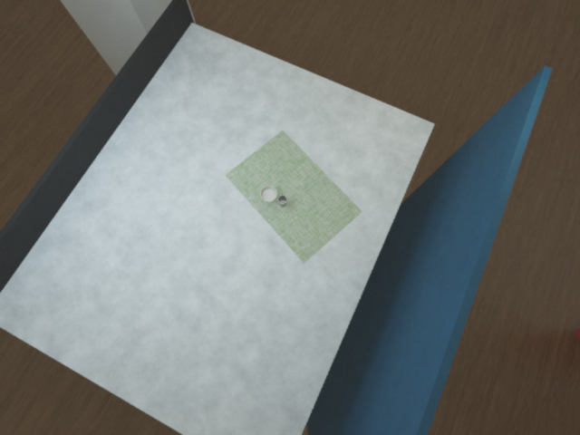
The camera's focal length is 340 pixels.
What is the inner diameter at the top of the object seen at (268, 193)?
2.2 in
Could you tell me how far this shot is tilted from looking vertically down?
15°
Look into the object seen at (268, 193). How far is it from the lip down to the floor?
0.7 in
